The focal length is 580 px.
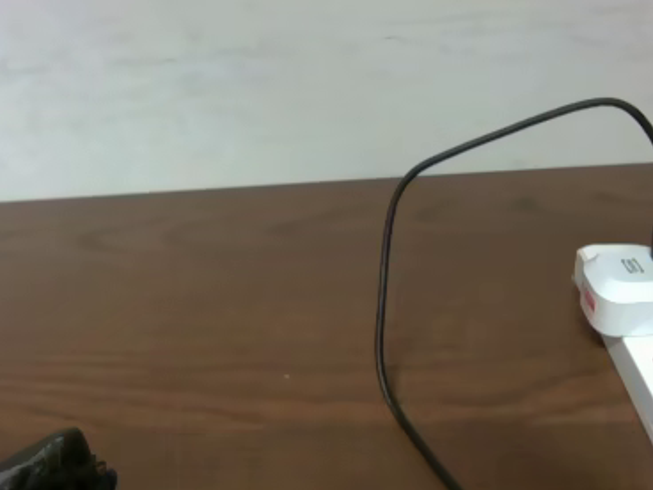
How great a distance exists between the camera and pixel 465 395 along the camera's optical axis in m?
0.323

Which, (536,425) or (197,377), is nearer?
(536,425)

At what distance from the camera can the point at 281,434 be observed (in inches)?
12.54

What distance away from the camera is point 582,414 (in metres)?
0.298

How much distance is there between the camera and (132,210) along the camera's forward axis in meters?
0.622

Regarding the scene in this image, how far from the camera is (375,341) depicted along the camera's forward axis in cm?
37.5

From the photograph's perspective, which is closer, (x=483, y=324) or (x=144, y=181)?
(x=483, y=324)

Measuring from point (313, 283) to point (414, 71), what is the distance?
0.791ft

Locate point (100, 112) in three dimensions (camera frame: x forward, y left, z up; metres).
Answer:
(0.620, 0.233, 0.137)

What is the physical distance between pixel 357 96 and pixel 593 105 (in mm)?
228

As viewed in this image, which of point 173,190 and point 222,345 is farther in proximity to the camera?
point 173,190

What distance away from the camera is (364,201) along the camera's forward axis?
1.857 feet

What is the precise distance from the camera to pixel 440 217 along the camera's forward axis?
0.516 m

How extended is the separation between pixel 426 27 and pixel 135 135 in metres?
0.320

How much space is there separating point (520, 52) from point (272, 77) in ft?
0.784

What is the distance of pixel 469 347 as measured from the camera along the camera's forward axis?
36.0cm

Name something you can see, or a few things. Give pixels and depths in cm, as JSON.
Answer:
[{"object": "charger", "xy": [380, 313], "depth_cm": 39.8}]

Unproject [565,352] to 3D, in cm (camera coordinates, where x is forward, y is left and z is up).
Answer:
(34.1, -14.7, -6.6)
